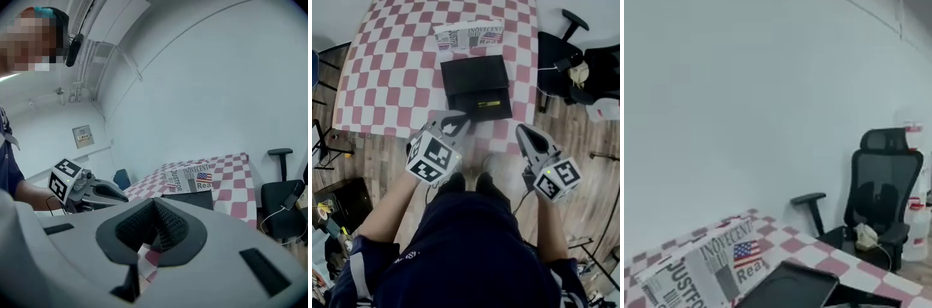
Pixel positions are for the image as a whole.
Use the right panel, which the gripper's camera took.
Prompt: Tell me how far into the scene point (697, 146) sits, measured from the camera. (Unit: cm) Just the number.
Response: 90.5

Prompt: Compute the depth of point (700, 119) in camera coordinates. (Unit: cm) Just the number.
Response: 91.5

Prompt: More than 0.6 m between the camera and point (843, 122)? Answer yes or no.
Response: yes

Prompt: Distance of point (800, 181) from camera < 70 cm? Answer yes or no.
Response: no

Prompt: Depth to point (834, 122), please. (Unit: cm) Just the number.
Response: 130.2

